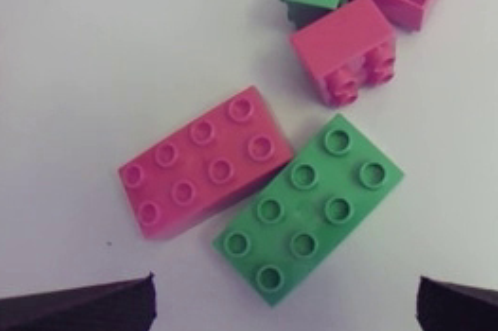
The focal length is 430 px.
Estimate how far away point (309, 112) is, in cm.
16.7
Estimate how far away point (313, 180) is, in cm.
14.0
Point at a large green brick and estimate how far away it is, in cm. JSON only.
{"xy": [294, 222], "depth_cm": 14.3}
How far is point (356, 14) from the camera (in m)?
0.136
